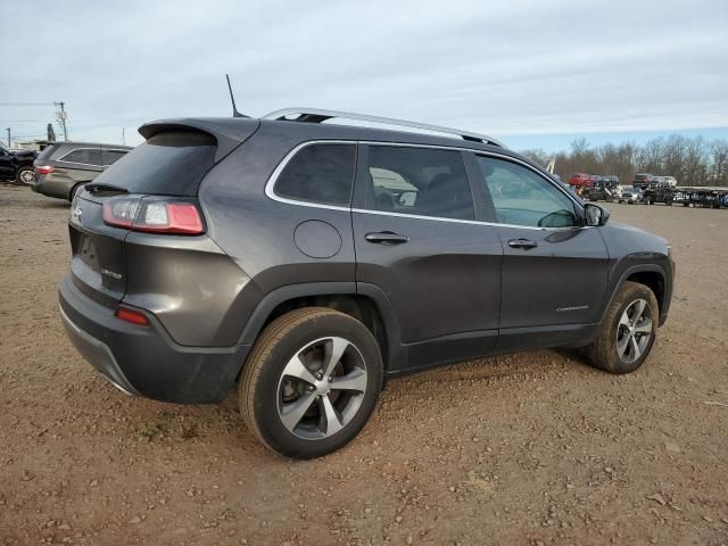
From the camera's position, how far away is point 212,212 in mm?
2494

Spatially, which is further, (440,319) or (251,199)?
(440,319)

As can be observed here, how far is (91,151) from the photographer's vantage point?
1425 centimetres

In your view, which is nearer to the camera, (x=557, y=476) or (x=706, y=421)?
(x=557, y=476)

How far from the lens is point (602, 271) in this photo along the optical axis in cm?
398

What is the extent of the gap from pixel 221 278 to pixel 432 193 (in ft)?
4.60

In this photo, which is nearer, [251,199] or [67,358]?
[251,199]

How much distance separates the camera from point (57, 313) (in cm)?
523

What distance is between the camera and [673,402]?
151 inches

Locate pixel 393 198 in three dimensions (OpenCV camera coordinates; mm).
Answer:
(161, -414, 3098)

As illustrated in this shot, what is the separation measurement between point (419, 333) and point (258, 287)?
103 centimetres

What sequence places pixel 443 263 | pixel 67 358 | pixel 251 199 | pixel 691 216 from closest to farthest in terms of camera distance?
1. pixel 251 199
2. pixel 443 263
3. pixel 67 358
4. pixel 691 216

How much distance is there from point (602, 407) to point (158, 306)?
2.88 meters

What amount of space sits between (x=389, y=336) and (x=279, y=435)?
79cm

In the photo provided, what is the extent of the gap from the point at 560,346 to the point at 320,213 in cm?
214

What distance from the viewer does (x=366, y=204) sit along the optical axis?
2963 mm

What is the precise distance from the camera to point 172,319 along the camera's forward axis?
2455 mm

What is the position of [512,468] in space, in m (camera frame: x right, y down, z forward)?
(0.78, 1.02, 2.92)

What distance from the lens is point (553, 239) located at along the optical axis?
12.3 ft

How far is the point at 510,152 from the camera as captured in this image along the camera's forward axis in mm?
3705

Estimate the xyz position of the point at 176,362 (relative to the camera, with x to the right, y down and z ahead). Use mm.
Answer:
(-839, 400, 2498)

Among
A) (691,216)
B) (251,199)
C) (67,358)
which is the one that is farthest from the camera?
(691,216)

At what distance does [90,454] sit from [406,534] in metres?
1.67
